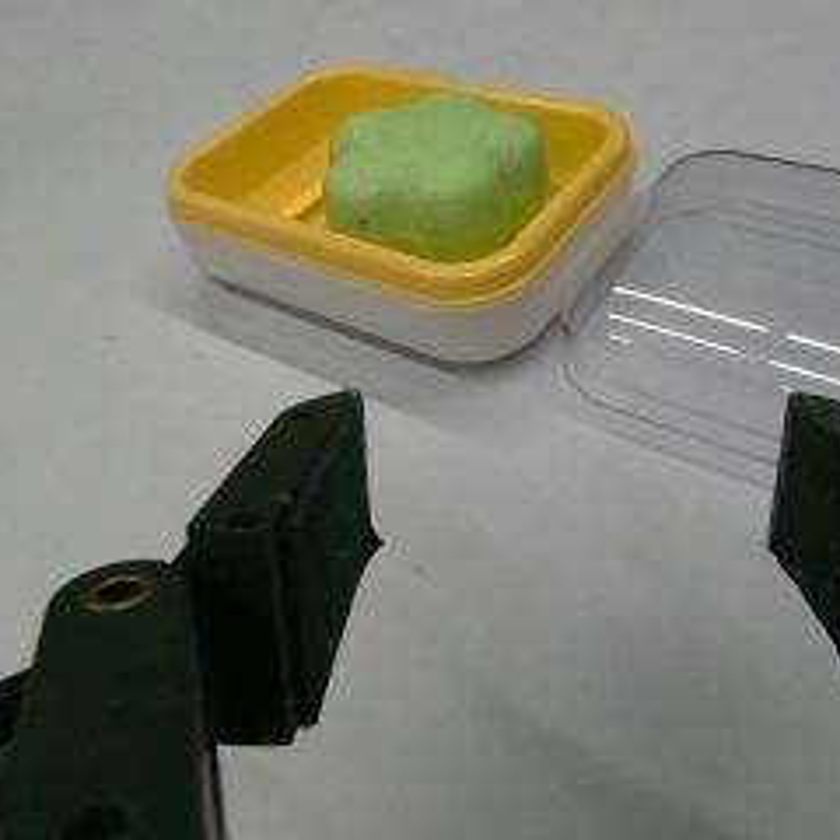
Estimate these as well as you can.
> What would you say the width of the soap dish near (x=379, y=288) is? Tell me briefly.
Roughly 13.4 cm.
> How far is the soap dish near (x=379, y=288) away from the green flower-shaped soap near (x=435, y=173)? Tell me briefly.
3.4 cm
